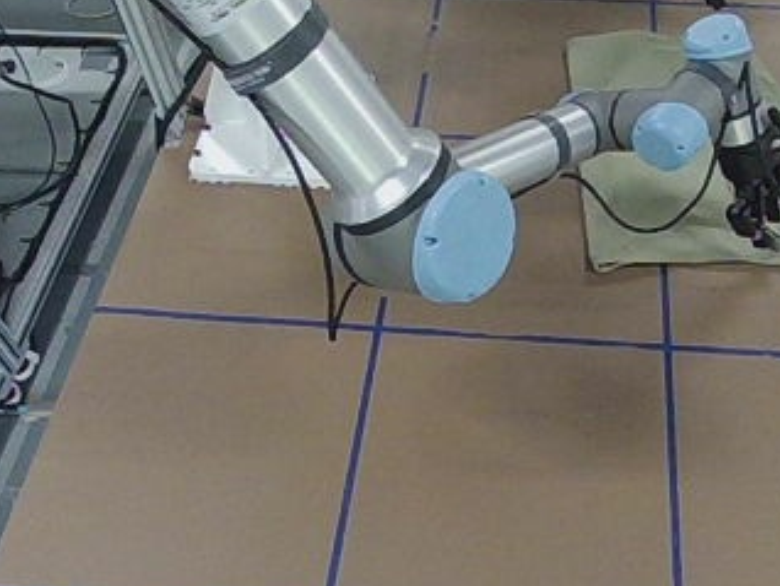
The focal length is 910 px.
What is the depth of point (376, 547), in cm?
106.3
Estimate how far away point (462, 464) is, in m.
1.127
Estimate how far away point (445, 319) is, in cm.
126.0
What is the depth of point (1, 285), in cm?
217.5
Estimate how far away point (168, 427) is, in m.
1.160
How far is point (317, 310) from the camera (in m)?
1.265
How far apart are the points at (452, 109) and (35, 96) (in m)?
1.647
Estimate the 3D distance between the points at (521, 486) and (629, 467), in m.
0.137
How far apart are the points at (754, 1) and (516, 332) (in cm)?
90.3
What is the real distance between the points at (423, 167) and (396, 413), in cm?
47.8
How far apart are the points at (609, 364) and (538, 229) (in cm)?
26.3
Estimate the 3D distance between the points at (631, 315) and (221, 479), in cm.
58.7
